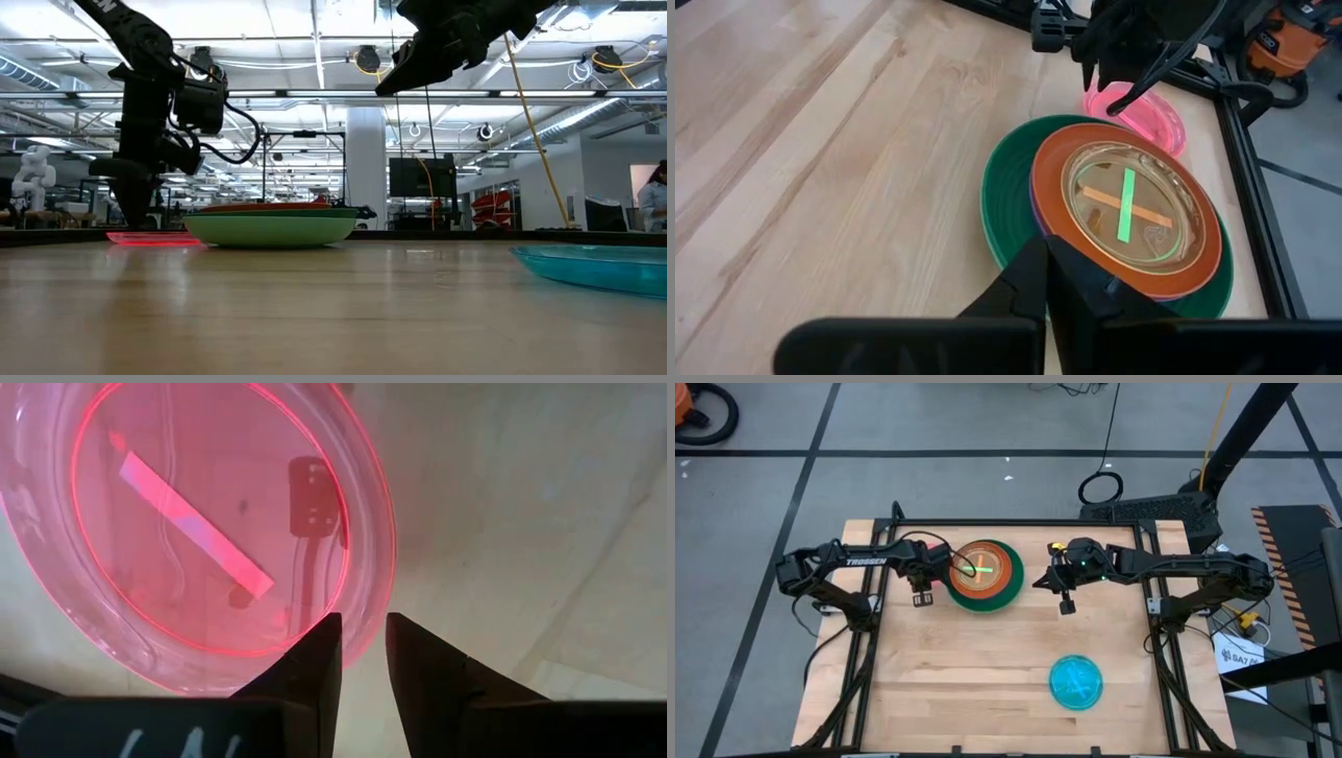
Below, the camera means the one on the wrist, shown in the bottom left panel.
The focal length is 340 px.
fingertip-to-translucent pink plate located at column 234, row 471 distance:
3.0 inches
